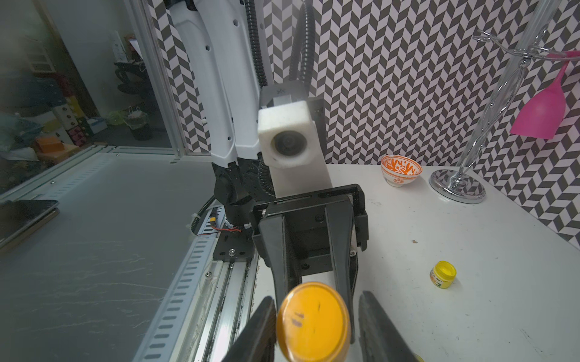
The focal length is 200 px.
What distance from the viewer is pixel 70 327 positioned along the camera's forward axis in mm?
272

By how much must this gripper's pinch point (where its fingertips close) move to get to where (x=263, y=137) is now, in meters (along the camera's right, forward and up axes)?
(-0.026, 0.027, 0.080)

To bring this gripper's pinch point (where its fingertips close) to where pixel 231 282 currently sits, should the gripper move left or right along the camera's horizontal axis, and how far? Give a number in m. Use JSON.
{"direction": "left", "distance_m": 0.125}

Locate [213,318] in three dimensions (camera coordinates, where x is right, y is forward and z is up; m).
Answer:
(-0.135, 0.294, -0.175)

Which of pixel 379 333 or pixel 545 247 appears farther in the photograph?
pixel 545 247

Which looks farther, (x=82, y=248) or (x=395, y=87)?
(x=395, y=87)

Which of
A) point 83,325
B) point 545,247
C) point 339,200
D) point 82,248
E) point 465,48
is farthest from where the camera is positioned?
point 465,48

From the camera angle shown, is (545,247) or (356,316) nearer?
(356,316)

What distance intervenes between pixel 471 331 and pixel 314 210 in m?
0.342

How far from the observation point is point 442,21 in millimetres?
528

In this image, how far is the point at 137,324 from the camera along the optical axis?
28.1 cm

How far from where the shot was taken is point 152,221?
0.428 metres

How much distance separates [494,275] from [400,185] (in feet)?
0.897

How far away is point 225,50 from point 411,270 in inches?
17.87

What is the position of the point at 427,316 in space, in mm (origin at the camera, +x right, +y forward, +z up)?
(194, 324, -190)

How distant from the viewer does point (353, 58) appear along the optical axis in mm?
559

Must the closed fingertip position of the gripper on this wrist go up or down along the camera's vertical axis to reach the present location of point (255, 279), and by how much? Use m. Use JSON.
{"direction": "down", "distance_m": 0.094}

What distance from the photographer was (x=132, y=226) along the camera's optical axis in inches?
16.29

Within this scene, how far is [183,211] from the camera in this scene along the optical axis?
458mm

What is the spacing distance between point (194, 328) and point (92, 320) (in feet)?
0.462

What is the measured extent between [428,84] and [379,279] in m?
0.560

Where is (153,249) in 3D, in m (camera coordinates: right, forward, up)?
(-0.286, 0.376, -0.105)

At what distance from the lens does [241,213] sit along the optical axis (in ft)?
1.246

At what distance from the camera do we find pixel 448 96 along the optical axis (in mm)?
631

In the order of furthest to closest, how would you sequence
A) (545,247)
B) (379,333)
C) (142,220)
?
(545,247) → (142,220) → (379,333)

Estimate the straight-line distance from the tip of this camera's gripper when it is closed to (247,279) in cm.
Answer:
28.3

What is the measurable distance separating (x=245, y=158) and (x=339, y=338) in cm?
27.2
